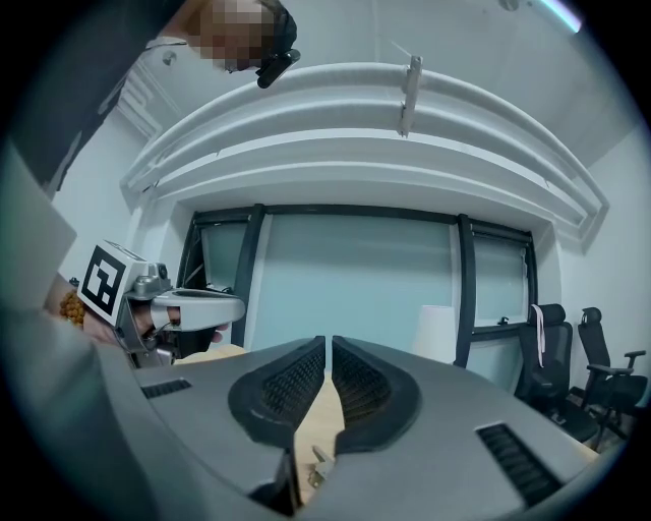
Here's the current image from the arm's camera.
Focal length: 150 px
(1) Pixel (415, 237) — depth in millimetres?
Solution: 1048 millimetres
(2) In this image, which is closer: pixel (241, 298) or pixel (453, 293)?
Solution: Pixel (453, 293)
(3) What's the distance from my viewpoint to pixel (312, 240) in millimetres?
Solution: 1169 millimetres
